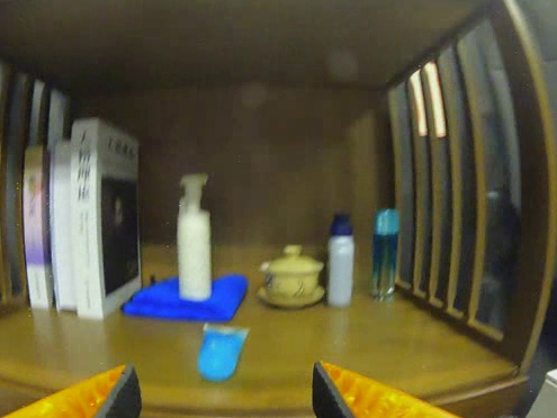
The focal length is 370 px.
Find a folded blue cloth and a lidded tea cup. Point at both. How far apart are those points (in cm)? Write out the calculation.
Folded blue cloth: pixel (185, 299), depth ≈ 43.4 cm
Lidded tea cup: pixel (293, 276), depth ≈ 44.4 cm
Offset across the image ≈ 13.5 cm
Depth offset = 44.4 - 43.4 = 1.0 cm
Distance = √(offset across the image² + depth offset²) = √(13.5² + 1.0²) = 13.5 cm
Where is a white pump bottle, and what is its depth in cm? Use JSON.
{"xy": [194, 239], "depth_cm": 46.8}
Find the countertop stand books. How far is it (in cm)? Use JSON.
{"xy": [86, 216], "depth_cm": 40.5}
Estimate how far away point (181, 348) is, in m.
0.335
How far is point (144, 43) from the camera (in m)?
0.372
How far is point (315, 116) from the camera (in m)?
0.555
